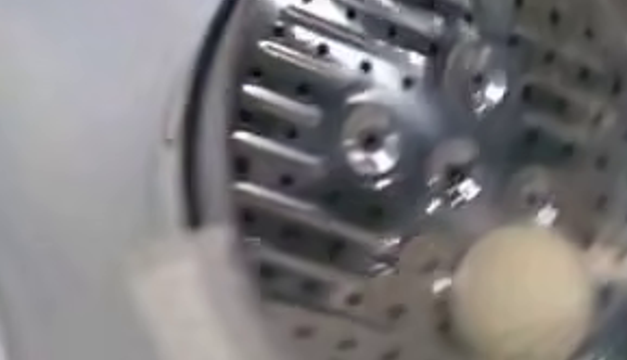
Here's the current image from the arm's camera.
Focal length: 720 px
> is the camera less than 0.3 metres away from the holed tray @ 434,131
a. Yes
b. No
b. No
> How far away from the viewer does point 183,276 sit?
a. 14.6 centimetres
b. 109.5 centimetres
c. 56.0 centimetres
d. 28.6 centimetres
d. 28.6 centimetres
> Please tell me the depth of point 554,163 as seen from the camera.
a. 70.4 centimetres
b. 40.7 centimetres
b. 40.7 centimetres
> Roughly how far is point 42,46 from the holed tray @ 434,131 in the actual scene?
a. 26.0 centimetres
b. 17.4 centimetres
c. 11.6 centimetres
a. 26.0 centimetres
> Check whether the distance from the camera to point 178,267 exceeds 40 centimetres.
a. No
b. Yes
a. No
